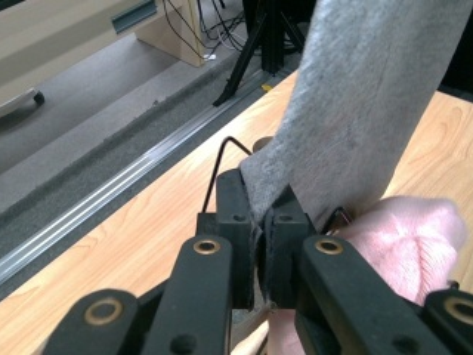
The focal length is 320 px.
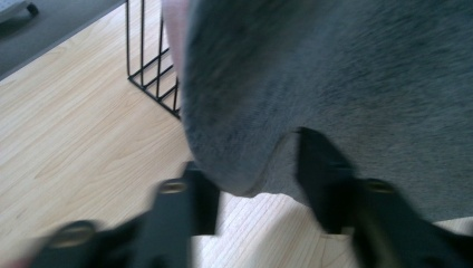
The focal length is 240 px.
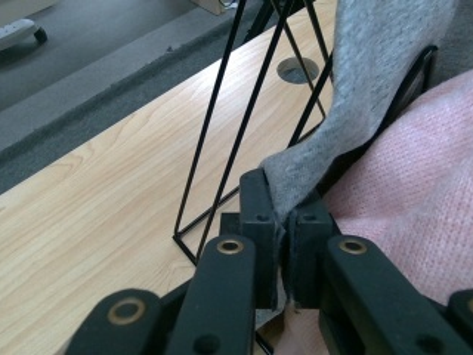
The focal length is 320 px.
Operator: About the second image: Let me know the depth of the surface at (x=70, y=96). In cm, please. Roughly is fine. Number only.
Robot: 32
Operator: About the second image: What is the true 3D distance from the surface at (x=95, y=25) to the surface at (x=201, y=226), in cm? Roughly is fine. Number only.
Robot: 43
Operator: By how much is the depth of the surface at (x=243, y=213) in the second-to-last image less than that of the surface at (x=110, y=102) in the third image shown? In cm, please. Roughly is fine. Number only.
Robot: 99
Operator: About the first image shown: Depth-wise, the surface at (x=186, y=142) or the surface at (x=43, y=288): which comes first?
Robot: surface at (x=43, y=288)
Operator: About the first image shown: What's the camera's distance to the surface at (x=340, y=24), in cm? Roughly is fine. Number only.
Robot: 7
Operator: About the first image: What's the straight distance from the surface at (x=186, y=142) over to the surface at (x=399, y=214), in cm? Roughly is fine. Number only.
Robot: 119
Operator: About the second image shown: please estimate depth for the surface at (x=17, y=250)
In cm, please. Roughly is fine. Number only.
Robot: 23
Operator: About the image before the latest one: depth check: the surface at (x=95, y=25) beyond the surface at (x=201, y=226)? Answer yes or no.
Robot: Yes
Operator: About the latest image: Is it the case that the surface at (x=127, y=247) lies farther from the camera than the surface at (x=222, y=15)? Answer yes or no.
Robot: No
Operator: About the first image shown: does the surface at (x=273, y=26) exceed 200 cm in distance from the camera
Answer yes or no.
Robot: No
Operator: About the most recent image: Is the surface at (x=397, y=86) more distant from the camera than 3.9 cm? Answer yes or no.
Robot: Yes
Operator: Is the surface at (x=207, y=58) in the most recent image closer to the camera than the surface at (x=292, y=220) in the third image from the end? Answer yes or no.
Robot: No
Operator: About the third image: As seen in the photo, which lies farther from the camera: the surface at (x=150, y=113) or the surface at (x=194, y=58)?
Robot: surface at (x=194, y=58)
